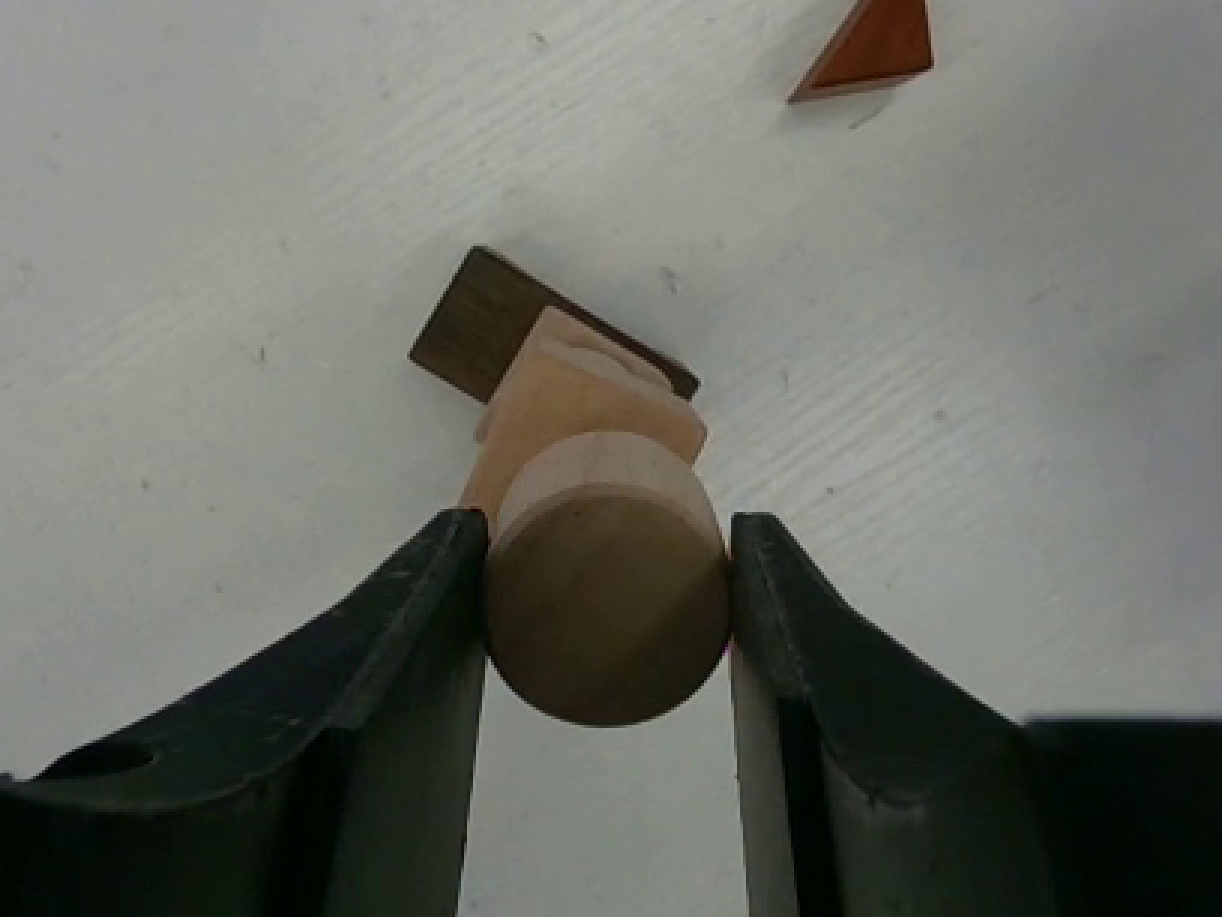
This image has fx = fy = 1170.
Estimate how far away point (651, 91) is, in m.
0.29
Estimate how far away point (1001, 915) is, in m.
0.03
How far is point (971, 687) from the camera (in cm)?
32.5
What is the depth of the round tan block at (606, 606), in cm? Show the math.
Real size ≈ 3.6 cm
Edge pixels: (606, 433), (606, 723)
Apparent size = 723 - 433 = 290 px
Depth = focal length * real size / apparent size = 1170 * 3.6 / 290 = 14.5 cm
